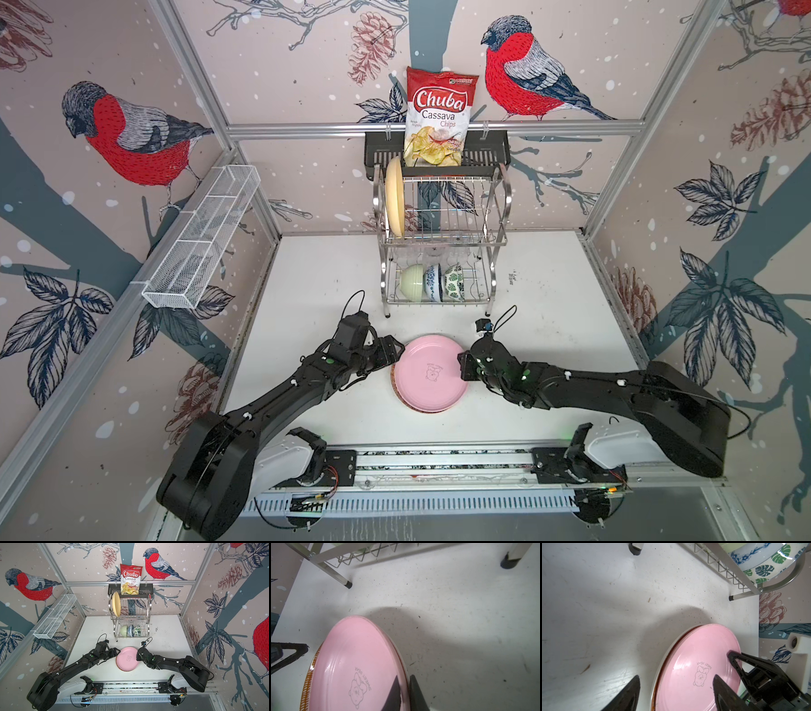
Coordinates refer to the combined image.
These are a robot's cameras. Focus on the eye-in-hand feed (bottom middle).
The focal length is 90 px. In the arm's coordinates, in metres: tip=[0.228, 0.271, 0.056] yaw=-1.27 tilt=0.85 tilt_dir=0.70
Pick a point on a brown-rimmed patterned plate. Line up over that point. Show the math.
Brown-rimmed patterned plate: pixel (306, 682)
Spot straight below the gripper: (416, 672)
Offset right in the picture ~ -0.194 m
Offset up in the picture ~ -0.021 m
Picture right, in the arm's axes = (cos(yaw), sin(yaw)) = (cos(-1.27), sin(-1.27)) = (0.296, -0.955)
Picture up, in the arm's axes = (-sin(yaw), cos(yaw)) = (0.955, 0.296)
Move = offset right * picture right + offset up * picture up = -0.194 * (0.296, -0.955) + (-0.021) * (0.955, 0.296) = (-0.077, 0.179) m
Goal = tip + move = (0.228, 0.271) + (-0.077, 0.179) = (0.151, 0.450) m
Distance to move = sqrt((-0.077)**2 + 0.179**2) = 0.195 m
Lined up before moving (within 0.02 m)? 0.195 >= 0.02, so no
